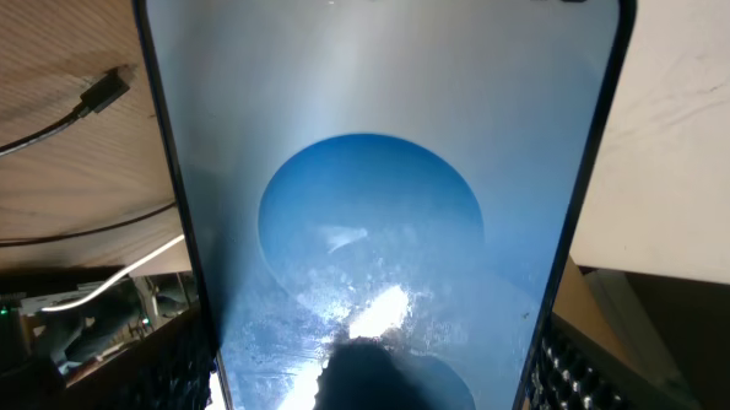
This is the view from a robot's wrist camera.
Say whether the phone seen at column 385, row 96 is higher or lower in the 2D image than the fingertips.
higher
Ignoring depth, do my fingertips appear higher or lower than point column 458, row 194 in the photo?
lower
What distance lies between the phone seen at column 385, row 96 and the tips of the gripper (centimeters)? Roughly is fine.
6
